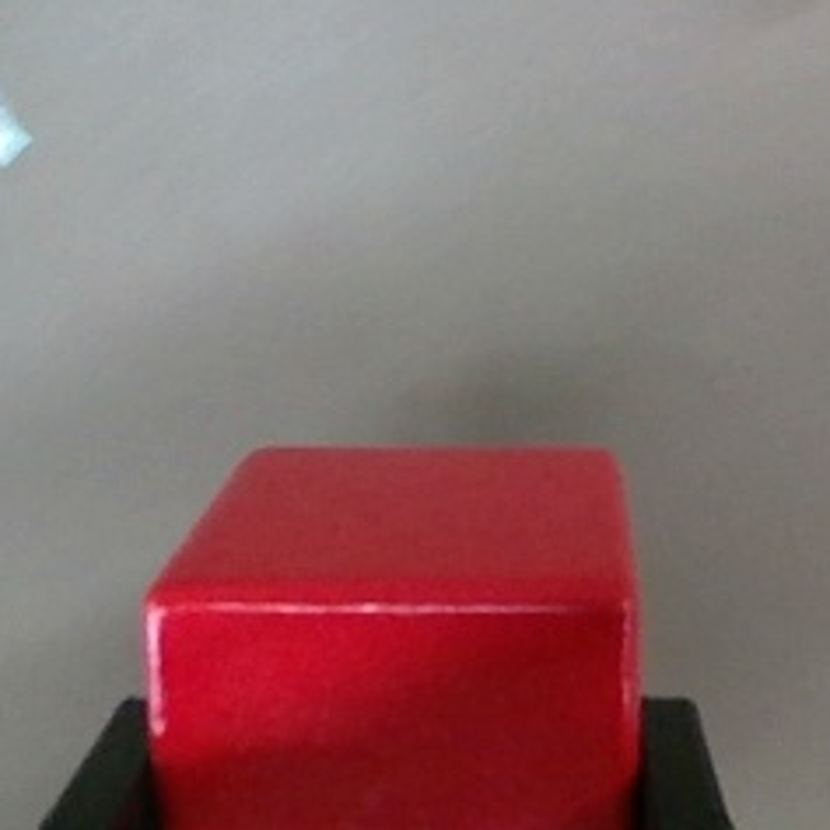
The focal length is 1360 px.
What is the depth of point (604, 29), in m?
0.300
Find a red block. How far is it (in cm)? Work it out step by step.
Location: (393, 635)
Edges: (152, 737), (635, 737)
Size in pixels = 635 - 152 = 483 px
Physical size: about 5.0 cm
Distance = focal length * physical size / size in pixels = 1360 * 5.0 / 483 = 14.1 cm
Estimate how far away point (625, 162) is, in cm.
30.3
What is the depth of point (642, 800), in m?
0.138
